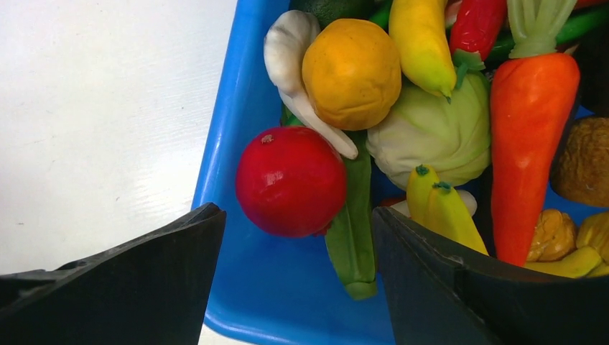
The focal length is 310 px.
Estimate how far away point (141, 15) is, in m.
0.325
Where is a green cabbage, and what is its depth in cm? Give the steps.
Location: (432, 132)
Opposite edges: (368, 135), (489, 127)
Size in pixels = √((489 - 368)² + (135 - 127)²) = 121 px
Physical size ≈ 7.8 cm
Depth = focal length · physical size / size in pixels = 310 · 7.8 / 121 = 20.0 cm
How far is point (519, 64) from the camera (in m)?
0.175
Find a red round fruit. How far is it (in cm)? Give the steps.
Location: (290, 186)
Opposite edges: (235, 182), (346, 182)
Size in pixels = 346 - 235 = 111 px
Physical size ≈ 7.0 cm
Depth = focal length · physical size / size in pixels = 310 · 7.0 / 111 = 19.5 cm
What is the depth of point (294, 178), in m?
0.182
